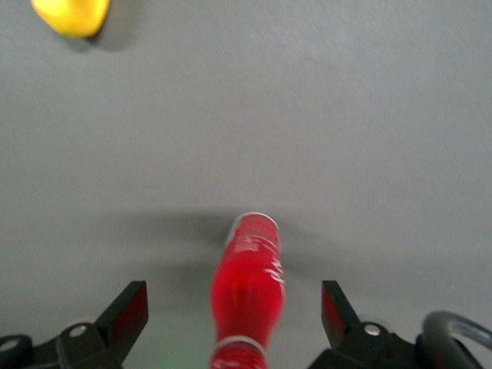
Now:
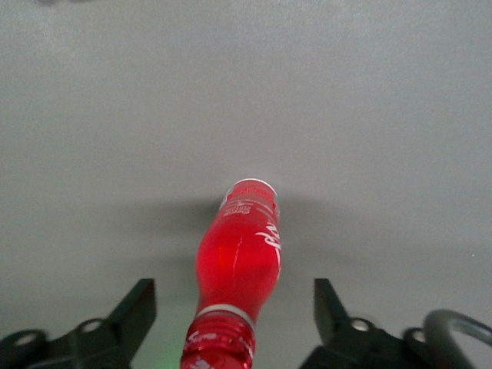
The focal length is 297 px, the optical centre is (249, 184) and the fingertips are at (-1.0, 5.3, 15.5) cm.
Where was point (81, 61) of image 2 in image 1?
[105, 100]
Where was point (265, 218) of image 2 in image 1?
[271, 254]
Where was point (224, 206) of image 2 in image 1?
[233, 239]
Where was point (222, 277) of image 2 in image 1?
[237, 310]
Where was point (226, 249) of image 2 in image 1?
[239, 285]
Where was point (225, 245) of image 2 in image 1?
[238, 281]
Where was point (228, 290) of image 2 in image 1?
[243, 322]
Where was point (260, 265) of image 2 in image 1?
[268, 299]
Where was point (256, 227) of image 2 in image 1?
[264, 264]
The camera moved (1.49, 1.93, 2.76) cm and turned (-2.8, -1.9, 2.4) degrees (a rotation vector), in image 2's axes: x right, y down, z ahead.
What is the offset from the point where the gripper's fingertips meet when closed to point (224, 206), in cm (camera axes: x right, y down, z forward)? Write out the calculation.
Match in image 1: (233, 239)
Lens distortion: small
Corrected for the turn = (233, 239) rotated by (2.8, 1.9, -2.4) degrees = (245, 224)
Disparity in x = 245 − 224 = 21 px
Pixels from centre = 245 − 249 = -4 px
Depth = (focal length × move right − pixels from centre × move ahead) ÷ disparity = (297 × 1.49 − (-4) × 2.76) ÷ 21 = (442.53 − (-11.04)) ÷ 21 = 453.57 ÷ 21 = 21.6 cm
Right of the camera = (x − centre x) × depth ÷ focal length = (224 − 249) × 21.6 ÷ 297 = -1.8 cm
Down from the camera = (y − centre y) × depth ÷ focal length = (206 − 184) × 21.6 ÷ 297 = 1.6 cm
Offset = (right, down, depth) − fingertips = (-1.8, 1.6, 21.6) − (-1.0, 5.3, 15.5) = (-0.8, -3.7, 6.1) cm
Is that point where the fingertips would close? no
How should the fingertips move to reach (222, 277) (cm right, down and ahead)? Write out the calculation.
Match in image 1: (237, 310)
Lens distortion: small
Corrected for the turn = (237, 310) rotated by (2.8, 1.9, -2.4) degrees = (252, 293)
Disparity in x = 252 − 222 = 30 px
Pixels from centre = 252 − 249 = 3 px
Depth = (focal length × move right − pixels from centre × move ahead) ÷ disparity = (297 × 1.49 − 3 × 2.76) ÷ 30 = (442.53 − 8.28) ÷ 30 = 434.25 ÷ 30 = 14.5 cm
Right of the camera = (x − centre x) × depth ÷ focal length = (222 − 249) × 14.5 ÷ 297 = -1.3 cm
Down from the camera = (y − centre y) × depth ÷ focal length = (277 − 184) × 14.5 ÷ 297 = 4.5 cm
Offset = (right, down, depth) − fingertips = (-1.3, 4.5, 14.5) − (-1.0, 5.3, 15.5) = (-0.3, -0.8, -1.0) cm
Is that point where the fingertips would close? yes
